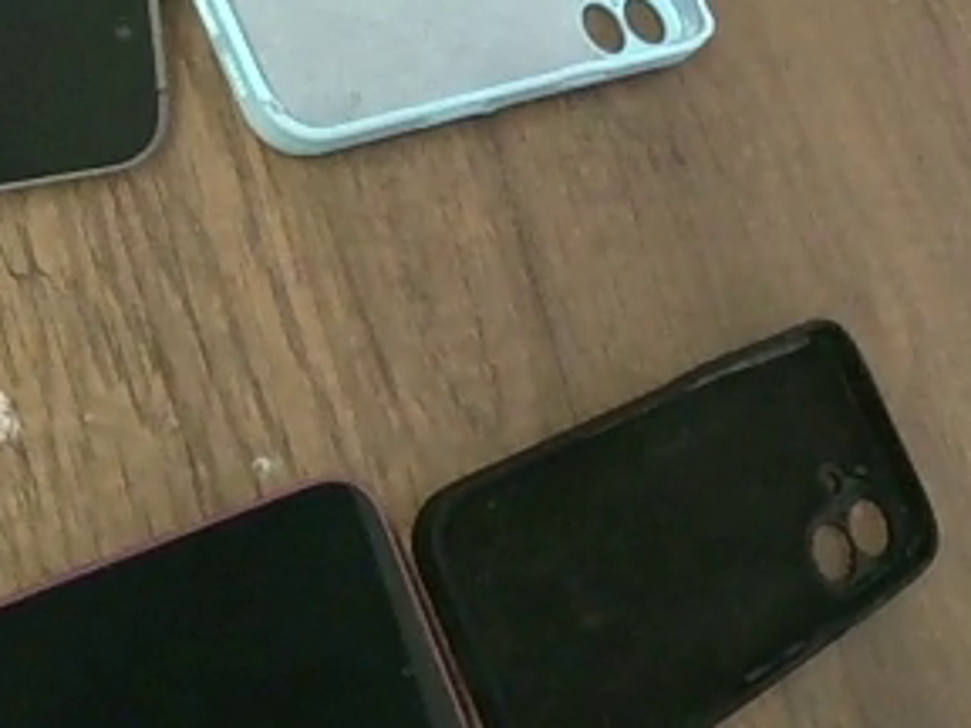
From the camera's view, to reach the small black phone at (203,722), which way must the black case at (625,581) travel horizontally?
Left
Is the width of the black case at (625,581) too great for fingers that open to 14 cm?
No
